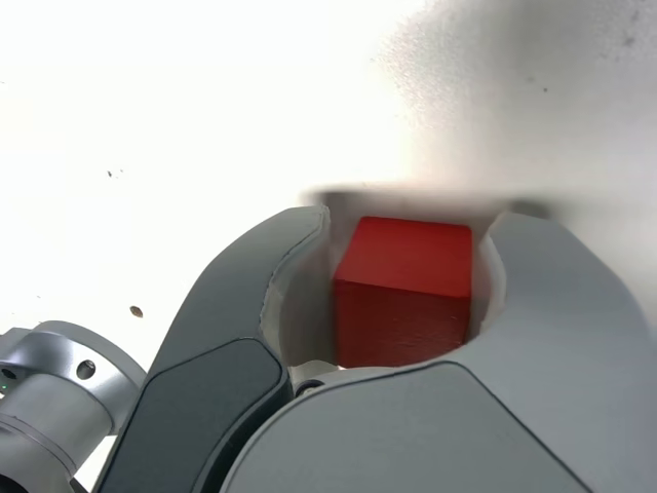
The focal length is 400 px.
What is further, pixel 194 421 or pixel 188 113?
pixel 188 113

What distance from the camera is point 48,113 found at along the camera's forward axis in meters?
0.169

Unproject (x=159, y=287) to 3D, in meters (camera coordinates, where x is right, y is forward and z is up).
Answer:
(-0.088, 0.212, -0.021)

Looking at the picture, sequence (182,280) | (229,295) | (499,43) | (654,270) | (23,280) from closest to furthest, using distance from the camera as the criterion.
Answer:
(229,295), (499,43), (654,270), (182,280), (23,280)

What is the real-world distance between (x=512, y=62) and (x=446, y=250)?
0.056 metres

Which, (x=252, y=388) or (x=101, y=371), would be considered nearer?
(x=252, y=388)

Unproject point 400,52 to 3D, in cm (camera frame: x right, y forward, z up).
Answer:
(2.2, 11.7, 5.7)

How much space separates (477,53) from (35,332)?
0.977 ft

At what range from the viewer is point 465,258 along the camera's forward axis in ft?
0.398

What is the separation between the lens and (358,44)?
119 millimetres

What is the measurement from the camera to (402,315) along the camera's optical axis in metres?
0.115

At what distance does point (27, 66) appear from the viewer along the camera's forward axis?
0.521ft

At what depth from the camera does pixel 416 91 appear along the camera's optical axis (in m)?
0.121

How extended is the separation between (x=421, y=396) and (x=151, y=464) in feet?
0.134

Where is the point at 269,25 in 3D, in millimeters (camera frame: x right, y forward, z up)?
(-17, 123, 69)

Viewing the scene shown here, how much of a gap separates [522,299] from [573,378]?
0.018 m

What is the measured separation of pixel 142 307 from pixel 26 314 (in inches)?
4.44

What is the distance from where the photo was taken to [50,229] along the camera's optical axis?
213 millimetres

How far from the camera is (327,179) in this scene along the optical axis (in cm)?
14.7

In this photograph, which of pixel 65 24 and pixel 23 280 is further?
pixel 23 280

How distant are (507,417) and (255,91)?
12.2 centimetres

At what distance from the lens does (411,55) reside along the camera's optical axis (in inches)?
4.58

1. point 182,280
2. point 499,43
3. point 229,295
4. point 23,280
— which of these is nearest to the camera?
point 229,295
